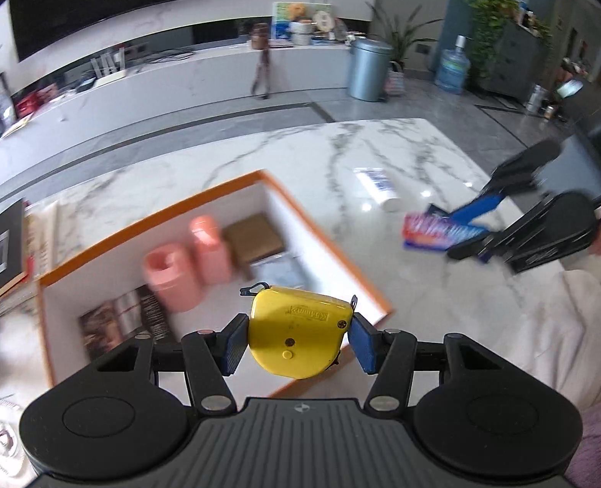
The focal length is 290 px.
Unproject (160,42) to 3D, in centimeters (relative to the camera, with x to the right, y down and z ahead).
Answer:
(-86.9, -125.7, 129.3)

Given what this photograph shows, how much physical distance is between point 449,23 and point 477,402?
111.86 inches

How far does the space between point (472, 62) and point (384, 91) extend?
1304 millimetres

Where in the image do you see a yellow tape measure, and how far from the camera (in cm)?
(300, 333), 11.8 cm

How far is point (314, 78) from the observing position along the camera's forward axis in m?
1.65

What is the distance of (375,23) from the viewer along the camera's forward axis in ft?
5.30

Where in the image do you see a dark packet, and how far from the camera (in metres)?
(124, 322), 0.286 metres

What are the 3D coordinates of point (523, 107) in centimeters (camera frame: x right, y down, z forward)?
(268.6, -167.3, 237.2)

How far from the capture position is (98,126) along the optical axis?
1288mm

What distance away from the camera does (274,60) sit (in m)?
1.46

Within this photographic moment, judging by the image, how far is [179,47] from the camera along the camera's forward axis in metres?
1.38

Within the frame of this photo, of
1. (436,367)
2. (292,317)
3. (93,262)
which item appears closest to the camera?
(436,367)

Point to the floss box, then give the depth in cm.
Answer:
(435, 231), 25.3 cm

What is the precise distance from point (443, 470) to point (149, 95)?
180.7 centimetres

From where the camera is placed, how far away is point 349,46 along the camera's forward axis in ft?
5.09

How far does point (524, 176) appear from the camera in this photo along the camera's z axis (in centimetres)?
20.1

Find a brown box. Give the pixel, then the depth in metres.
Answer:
(254, 241), 0.332 metres

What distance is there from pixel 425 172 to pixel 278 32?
5.271ft

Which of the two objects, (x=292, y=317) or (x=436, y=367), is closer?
(x=436, y=367)

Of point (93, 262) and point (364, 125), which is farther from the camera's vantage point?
point (364, 125)

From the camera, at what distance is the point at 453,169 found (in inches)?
22.37

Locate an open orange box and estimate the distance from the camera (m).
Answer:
(339,260), 0.246 m
